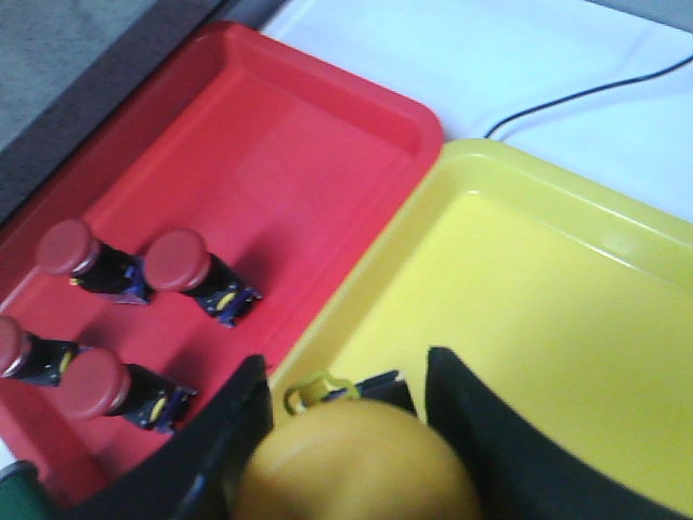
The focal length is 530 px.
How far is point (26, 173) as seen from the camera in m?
0.380

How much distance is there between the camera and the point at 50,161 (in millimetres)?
389

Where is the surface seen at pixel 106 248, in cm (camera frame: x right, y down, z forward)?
(-15.4, 0.1, 34.9)

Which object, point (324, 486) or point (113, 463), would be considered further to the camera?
point (113, 463)

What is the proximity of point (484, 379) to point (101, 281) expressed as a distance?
248 millimetres

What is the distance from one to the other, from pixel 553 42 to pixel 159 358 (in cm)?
35.6

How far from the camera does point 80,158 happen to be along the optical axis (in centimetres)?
41.2

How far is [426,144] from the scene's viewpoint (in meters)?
0.342

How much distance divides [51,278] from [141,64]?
0.181 meters

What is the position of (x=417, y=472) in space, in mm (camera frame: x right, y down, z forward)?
(11, 33, 79)

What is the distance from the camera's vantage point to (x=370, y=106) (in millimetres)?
377

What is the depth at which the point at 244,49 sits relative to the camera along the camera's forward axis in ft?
1.449

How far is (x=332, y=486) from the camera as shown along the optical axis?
3.21 inches

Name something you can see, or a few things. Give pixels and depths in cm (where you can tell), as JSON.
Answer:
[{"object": "black cable", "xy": [586, 92]}, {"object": "yellow tray", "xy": [541, 302], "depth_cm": 31.0}, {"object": "red tray", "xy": [293, 119], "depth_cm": 42.4}, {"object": "yellow button", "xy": [357, 462], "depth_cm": 8.2}]

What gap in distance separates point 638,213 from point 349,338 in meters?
0.177

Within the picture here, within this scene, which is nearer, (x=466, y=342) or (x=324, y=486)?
(x=324, y=486)

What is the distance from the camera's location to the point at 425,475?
79mm

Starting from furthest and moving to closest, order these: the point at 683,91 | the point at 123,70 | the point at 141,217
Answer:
1. the point at 141,217
2. the point at 123,70
3. the point at 683,91
